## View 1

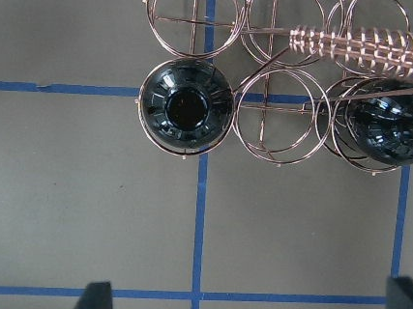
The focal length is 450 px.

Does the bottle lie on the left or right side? Right.
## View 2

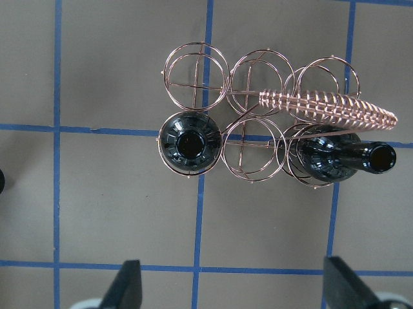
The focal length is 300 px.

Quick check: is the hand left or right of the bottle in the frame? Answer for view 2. Left.
